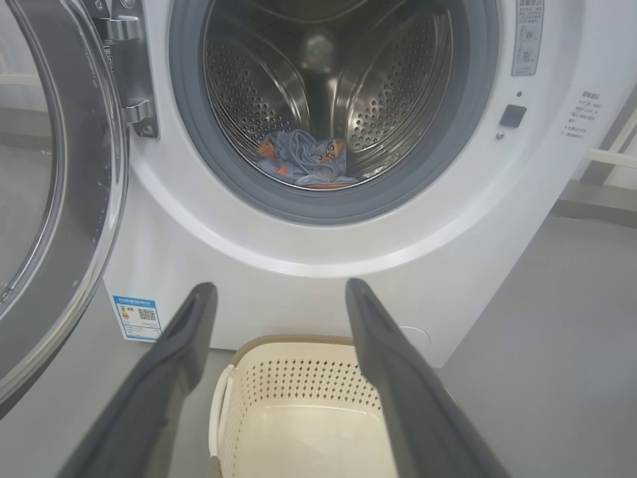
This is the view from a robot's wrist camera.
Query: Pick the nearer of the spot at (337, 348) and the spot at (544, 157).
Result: the spot at (544, 157)
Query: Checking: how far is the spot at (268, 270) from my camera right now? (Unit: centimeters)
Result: 43.9 cm
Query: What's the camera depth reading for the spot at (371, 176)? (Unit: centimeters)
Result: 43.7 cm
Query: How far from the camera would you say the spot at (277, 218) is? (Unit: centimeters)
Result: 41.4 cm
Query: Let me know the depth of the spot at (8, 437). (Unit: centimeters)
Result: 39.1 cm
